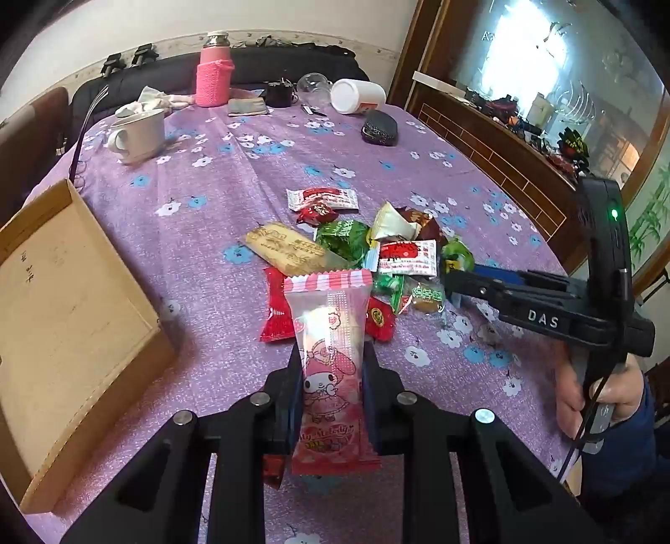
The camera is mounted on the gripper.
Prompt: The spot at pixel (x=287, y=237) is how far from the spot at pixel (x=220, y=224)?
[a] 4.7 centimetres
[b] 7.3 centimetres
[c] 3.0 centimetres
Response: b

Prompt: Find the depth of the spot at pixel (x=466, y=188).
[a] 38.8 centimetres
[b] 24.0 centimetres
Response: a

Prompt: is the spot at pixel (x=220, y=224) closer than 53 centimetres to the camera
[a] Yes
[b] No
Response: a

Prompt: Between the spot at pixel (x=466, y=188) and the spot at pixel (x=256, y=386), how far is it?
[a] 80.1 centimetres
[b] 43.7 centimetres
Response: b

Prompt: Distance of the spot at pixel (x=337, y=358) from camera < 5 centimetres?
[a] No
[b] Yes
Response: a

